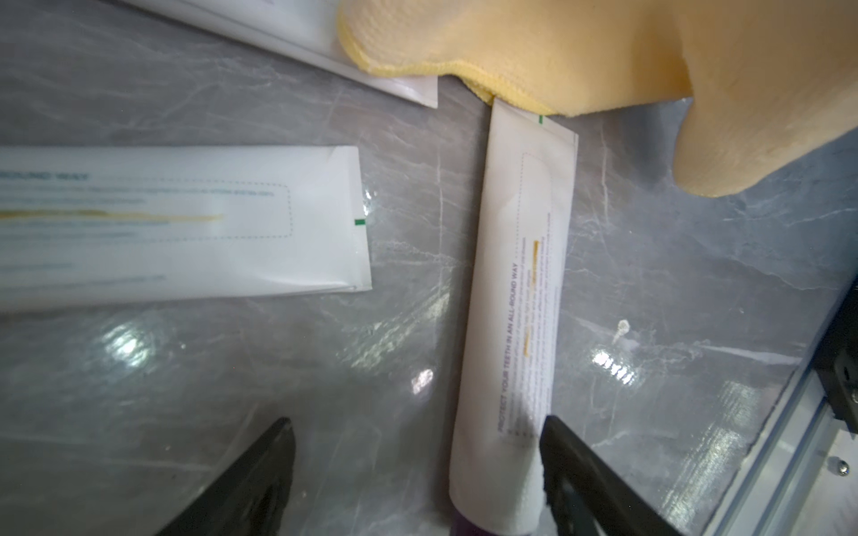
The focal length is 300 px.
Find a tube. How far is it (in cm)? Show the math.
Pixel: (515, 302)
Endpoints: (468, 315), (558, 324)
Apparent size = √((558 - 468)² + (324 - 315)²) = 90 px
Real size ≈ 3.6 cm
Depth = focal length × real size / apparent size = 300 × 3.6 / 90 = 12.0 cm
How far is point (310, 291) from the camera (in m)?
0.098
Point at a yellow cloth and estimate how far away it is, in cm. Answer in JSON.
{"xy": [603, 56], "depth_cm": 11.7}
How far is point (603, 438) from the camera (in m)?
0.147
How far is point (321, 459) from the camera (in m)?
0.103
